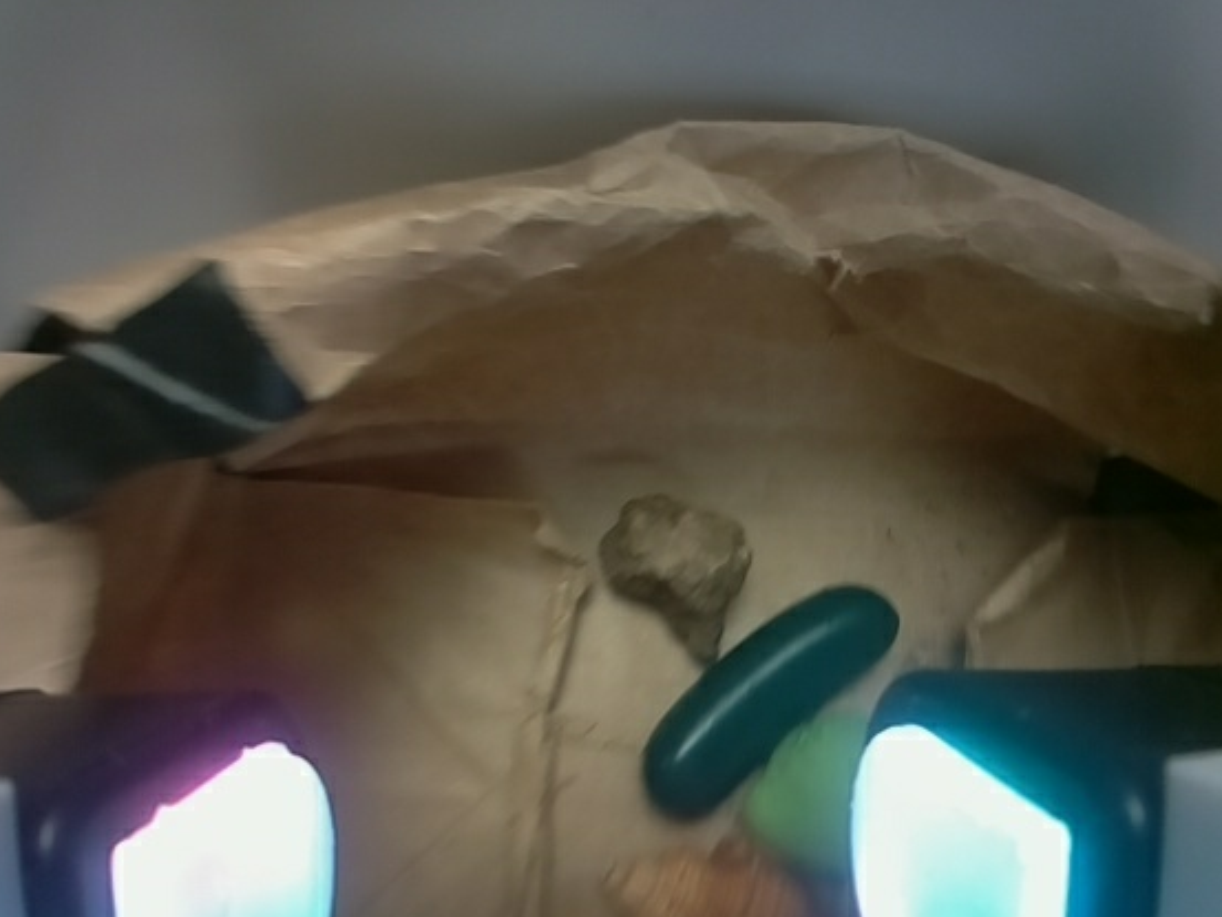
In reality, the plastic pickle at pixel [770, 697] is 2.2 cm wide.
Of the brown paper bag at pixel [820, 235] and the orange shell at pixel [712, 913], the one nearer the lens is the brown paper bag.
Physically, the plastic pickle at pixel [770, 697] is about 7.2 cm in length.
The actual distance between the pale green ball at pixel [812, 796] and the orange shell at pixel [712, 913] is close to 3.3 cm.
